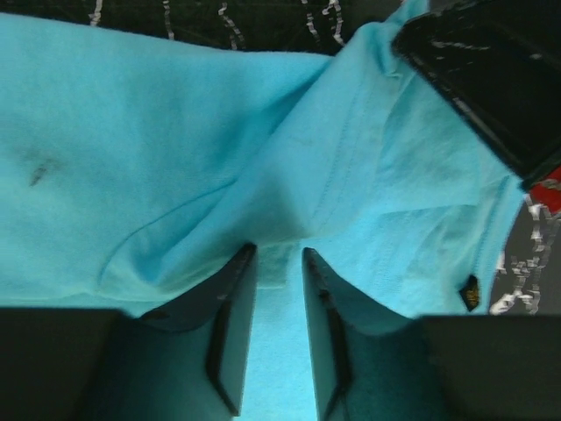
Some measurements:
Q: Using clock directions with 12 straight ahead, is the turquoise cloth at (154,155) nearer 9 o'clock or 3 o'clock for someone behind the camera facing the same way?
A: 9 o'clock
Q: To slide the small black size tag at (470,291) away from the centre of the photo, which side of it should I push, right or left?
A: Left
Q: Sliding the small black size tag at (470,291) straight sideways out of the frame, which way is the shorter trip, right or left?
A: Right
